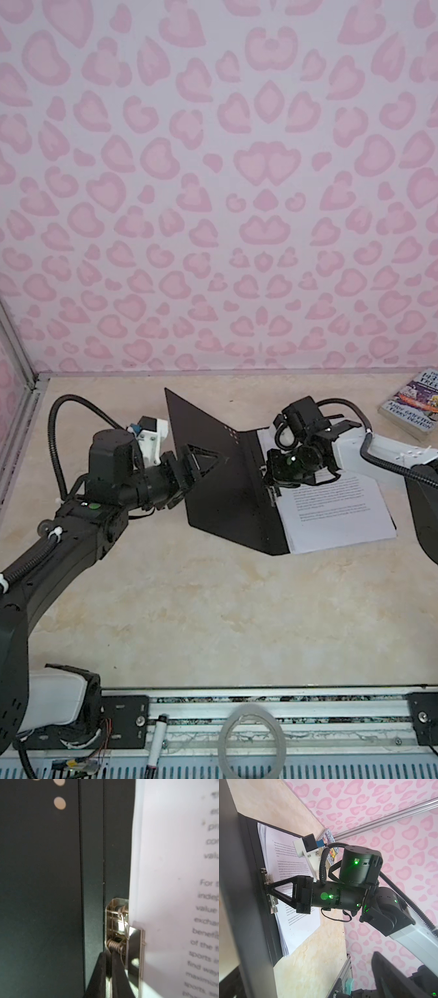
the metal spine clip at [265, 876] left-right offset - 11.1 cm left
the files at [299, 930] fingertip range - 28.2 cm
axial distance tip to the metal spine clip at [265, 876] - 20.5 cm
